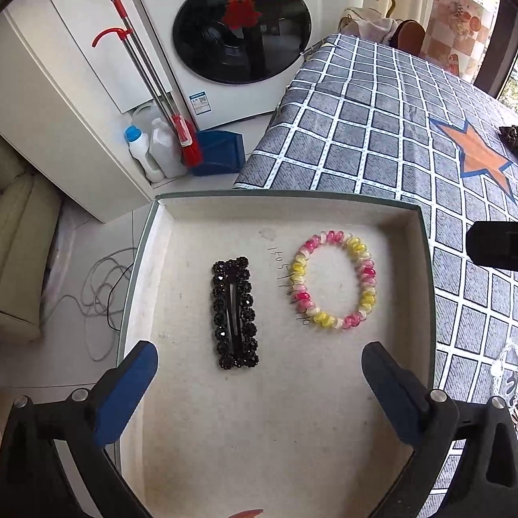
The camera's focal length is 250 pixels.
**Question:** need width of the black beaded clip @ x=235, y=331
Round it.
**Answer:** ~3 cm

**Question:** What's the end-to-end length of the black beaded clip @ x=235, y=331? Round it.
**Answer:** ~8 cm

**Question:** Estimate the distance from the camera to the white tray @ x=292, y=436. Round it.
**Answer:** ~15 cm

